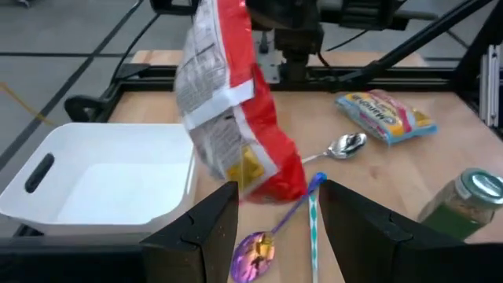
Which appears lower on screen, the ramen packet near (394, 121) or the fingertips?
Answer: The fingertips
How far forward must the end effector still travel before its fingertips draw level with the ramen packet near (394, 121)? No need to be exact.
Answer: 31 cm
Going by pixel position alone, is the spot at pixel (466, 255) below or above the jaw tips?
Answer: Below
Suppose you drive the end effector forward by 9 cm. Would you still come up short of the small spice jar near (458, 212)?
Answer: Yes
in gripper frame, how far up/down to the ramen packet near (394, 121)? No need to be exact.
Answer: Down by 5 cm
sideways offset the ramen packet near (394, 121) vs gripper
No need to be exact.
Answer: Right by 22 cm
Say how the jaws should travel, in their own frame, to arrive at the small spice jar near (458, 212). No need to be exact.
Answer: Right by 21 cm, down by 11 cm, forward by 13 cm
